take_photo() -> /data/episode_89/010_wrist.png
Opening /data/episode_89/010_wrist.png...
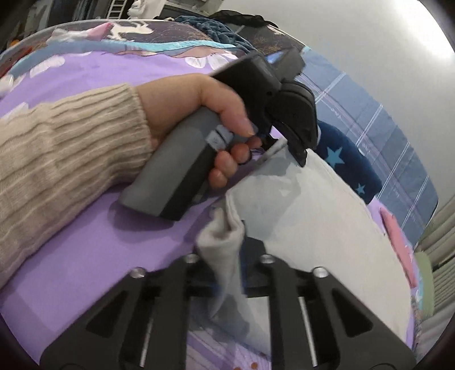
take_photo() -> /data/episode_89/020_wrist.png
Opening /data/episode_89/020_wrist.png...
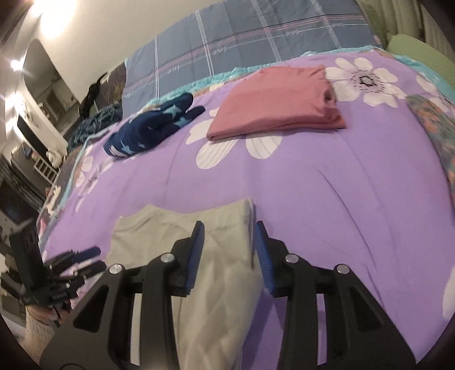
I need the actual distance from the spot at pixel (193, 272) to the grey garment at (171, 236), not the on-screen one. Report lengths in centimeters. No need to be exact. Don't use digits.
twelve centimetres
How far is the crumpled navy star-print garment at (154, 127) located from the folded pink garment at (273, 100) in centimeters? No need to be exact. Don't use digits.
twenty-six centimetres
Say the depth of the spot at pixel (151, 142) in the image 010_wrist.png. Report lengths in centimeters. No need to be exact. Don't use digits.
ten centimetres
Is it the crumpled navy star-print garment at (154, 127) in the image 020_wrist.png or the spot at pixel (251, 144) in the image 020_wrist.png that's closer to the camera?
the spot at pixel (251, 144) in the image 020_wrist.png
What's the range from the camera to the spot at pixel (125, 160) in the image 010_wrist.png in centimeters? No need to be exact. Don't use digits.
ten centimetres
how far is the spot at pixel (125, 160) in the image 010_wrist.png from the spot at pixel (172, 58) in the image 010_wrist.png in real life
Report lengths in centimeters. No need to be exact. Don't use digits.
forty-three centimetres
